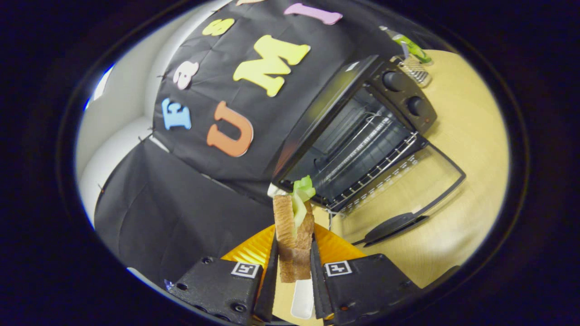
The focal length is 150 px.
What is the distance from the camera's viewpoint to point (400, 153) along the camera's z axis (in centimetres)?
21.2

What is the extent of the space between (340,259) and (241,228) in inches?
35.25

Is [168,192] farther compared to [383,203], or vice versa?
[168,192]

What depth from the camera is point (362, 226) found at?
243mm

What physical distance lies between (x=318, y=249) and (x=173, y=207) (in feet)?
3.29

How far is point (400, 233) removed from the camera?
162 mm

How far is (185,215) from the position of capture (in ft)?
2.28

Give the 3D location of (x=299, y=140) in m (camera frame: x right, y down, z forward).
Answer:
(0.010, -0.057, 0.253)

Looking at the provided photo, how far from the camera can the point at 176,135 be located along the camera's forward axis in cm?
90.8

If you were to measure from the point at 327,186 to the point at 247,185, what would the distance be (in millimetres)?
754

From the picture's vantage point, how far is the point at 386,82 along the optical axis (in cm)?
14.1

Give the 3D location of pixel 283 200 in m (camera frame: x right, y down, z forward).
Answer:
(-0.008, 0.029, 0.117)

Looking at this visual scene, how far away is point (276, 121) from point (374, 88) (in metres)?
0.58

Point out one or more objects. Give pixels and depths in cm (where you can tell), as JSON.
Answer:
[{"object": "sandwich", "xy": [294, 231], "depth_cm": 10.6}, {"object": "light wooden table", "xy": [471, 136]}, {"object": "green-and-clear bottle", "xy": [408, 43]}, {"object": "orange plate", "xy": [335, 249], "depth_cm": 8.7}, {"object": "wire rack", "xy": [378, 169]}, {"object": "black toaster oven", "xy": [358, 117]}]

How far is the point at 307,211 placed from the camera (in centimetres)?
11.7

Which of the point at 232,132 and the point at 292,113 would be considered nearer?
the point at 292,113

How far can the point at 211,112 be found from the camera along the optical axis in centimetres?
74.6

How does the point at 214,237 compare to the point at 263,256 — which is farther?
the point at 214,237
